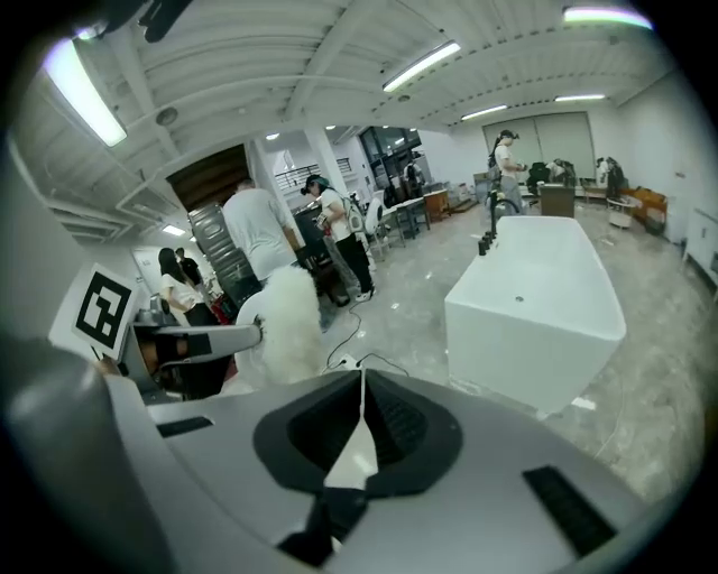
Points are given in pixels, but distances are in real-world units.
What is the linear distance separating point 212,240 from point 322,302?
5.995 feet

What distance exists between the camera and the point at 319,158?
228.9cm

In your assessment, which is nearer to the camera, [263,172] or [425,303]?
[425,303]

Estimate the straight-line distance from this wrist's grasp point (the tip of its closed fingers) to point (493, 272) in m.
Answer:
0.93

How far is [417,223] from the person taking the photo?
157.03 inches

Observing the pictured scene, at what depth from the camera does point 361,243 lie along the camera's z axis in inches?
95.81

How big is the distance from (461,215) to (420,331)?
403.5cm

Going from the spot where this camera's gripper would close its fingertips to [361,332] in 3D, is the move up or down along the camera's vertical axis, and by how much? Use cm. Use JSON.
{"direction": "down", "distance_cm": 36.3}

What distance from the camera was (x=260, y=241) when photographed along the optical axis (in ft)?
4.17

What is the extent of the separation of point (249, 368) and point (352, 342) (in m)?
1.42

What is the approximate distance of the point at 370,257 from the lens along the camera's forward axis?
104.34 inches

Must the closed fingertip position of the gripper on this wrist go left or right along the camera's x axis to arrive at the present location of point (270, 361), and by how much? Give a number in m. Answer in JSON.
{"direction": "left", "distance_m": 0.091}

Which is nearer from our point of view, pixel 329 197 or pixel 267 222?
pixel 267 222

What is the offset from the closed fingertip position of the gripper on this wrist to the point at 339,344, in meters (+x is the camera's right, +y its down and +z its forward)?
(-0.207, 0.472, 1.439)

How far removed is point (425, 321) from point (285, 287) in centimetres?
141.6

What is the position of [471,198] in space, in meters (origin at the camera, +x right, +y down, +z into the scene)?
(3.698, -3.047, 4.744)

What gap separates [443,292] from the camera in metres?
1.66

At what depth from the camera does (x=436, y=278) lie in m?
1.91

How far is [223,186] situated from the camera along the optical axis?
7.239 ft

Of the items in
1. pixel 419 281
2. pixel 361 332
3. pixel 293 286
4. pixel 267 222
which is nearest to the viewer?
pixel 293 286

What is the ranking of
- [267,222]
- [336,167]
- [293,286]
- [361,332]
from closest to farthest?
[293,286], [267,222], [361,332], [336,167]

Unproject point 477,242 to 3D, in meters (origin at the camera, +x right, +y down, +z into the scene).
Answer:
(1.809, -0.730, 2.318)

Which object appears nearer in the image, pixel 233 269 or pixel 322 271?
pixel 233 269

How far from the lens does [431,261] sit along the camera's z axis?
2.33m

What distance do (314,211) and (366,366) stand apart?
227.5 centimetres

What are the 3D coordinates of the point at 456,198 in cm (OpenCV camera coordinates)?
(321.8, -309.5, 498.1)

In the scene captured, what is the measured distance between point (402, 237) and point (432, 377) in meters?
2.83
